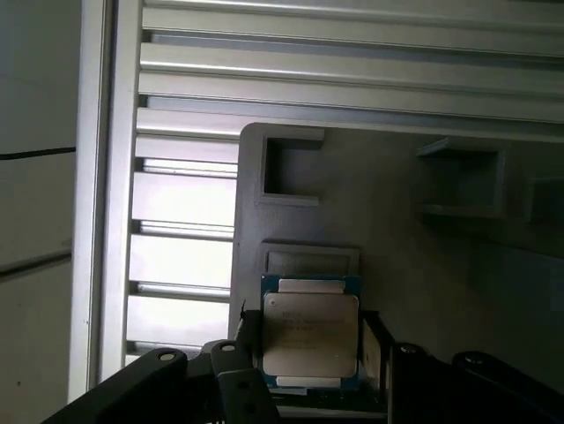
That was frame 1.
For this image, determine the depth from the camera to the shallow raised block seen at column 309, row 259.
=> around 20.3 cm
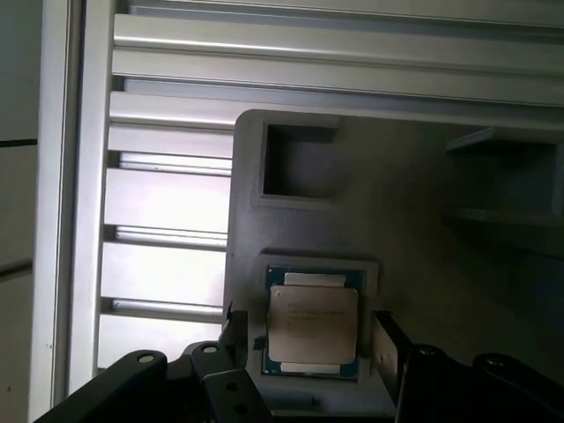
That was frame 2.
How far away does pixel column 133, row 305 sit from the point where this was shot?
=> around 19.0 cm
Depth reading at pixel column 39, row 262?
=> around 18.4 cm
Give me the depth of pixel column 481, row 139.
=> around 14.5 cm
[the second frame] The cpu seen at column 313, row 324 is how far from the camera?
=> around 16.4 cm
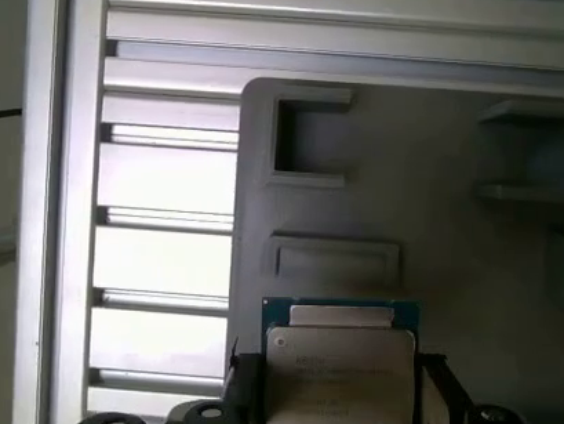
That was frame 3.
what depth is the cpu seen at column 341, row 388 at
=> around 15.4 cm
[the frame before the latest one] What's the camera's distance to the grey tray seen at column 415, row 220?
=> around 17.5 cm
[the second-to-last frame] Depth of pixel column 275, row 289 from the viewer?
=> around 16.4 cm
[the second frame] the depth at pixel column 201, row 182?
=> around 18.3 cm
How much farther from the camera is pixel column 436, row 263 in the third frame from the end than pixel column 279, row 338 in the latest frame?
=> 5.8 cm
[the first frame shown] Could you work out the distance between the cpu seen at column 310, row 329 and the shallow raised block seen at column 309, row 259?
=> around 5.4 cm
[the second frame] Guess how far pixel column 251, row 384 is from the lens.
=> around 8.2 cm
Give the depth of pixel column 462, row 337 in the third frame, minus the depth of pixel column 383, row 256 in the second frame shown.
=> 7.6 cm
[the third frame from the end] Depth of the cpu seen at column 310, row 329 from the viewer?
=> around 15.5 cm
